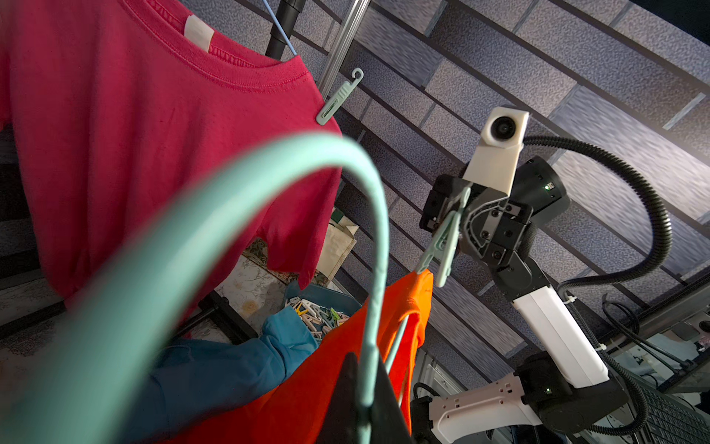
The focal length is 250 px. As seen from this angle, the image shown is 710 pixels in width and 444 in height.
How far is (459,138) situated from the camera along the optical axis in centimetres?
66.9

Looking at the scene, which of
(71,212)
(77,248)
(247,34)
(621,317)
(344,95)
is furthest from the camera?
(621,317)

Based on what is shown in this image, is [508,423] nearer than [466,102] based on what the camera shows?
Yes

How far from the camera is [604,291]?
0.605 meters

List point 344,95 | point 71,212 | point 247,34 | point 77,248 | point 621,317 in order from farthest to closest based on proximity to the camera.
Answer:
1. point 621,317
2. point 247,34
3. point 77,248
4. point 71,212
5. point 344,95

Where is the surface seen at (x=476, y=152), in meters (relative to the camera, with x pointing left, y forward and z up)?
(-0.125, 0.264, 0.067)

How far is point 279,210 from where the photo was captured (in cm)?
38.4

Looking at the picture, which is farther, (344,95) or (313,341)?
(313,341)

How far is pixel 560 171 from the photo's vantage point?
59.2 centimetres

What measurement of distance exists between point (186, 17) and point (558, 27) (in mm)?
695

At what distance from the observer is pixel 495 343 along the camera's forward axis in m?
0.756

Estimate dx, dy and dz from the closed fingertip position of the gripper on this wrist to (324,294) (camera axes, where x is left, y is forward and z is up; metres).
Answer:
(0.102, 0.642, -0.154)

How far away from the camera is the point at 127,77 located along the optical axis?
28.5cm

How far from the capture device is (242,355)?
0.426m

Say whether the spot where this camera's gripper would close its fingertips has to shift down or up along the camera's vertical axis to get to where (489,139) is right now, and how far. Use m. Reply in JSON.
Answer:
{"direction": "up", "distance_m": 0.127}

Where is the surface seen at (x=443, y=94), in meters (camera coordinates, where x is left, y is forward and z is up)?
(-0.225, 0.664, 0.313)

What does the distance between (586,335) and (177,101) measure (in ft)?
2.102

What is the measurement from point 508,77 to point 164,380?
2.787 ft

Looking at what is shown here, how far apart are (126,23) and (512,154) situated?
41.3 cm

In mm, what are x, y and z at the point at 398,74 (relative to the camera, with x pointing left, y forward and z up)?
(-111, 704, 386)

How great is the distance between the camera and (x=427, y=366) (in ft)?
2.719

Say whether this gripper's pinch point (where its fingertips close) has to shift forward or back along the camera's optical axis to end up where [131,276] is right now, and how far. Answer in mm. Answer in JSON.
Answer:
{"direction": "back", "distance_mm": 61}

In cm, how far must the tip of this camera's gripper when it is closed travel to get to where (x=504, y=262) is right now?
20.6

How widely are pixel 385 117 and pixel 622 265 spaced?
68.0 cm

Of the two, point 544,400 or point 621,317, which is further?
point 621,317

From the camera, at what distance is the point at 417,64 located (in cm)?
67.5

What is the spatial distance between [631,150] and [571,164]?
9.9 cm
